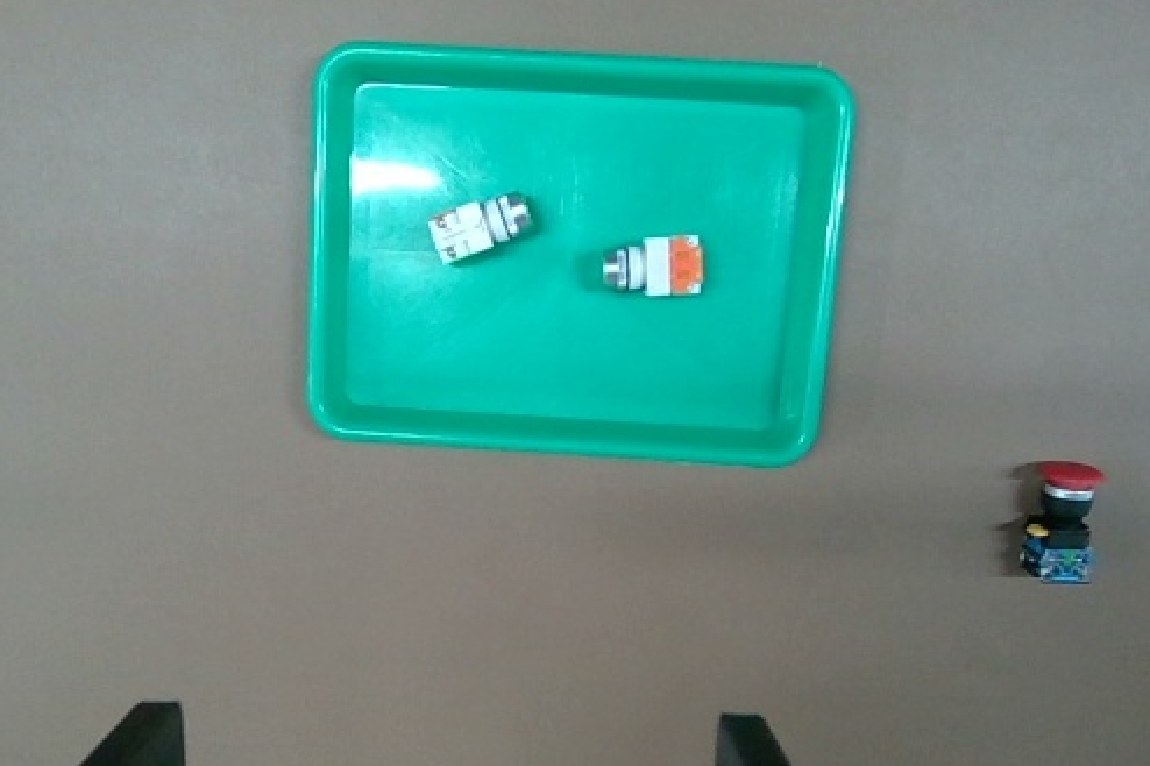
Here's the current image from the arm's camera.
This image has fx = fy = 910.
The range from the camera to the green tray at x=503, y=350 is 61.1 centimeters.
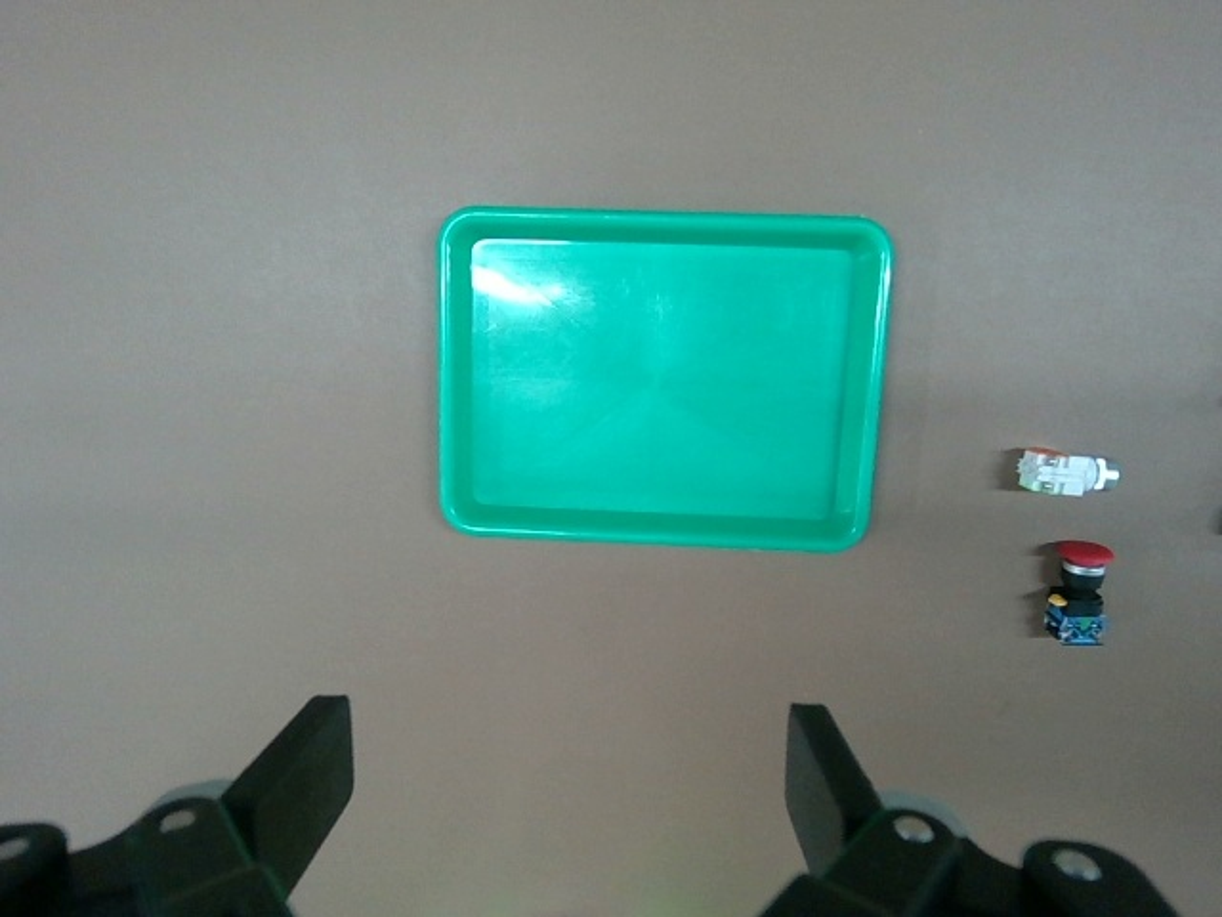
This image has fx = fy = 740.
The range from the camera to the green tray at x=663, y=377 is 58.4 centimeters.
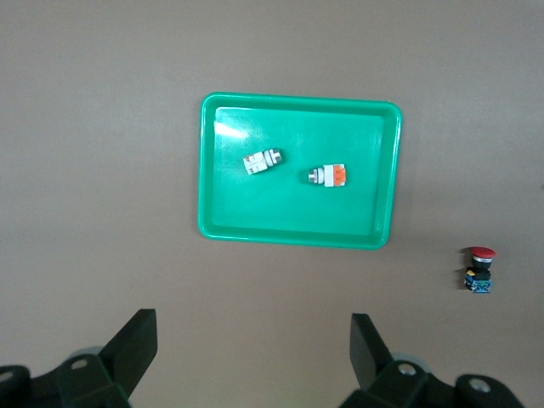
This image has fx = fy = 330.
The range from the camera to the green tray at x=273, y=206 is 59.7 centimeters.
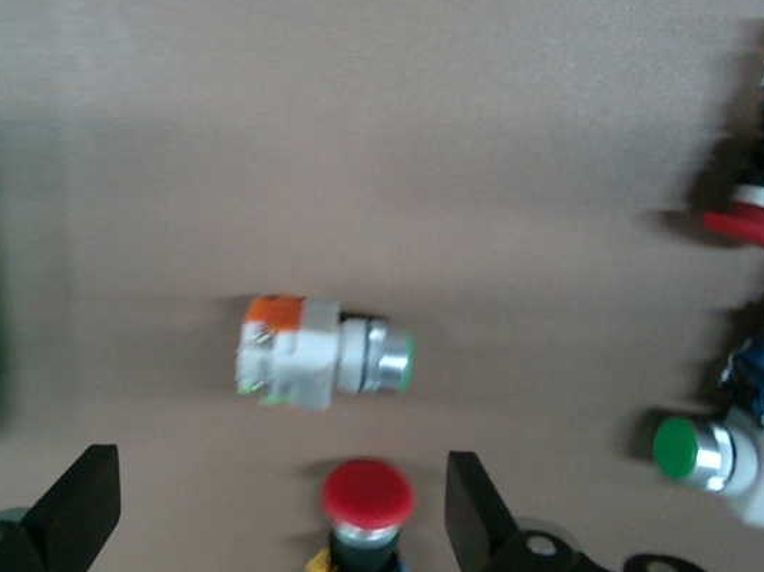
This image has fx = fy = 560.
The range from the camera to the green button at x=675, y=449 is 22.2 centimeters.
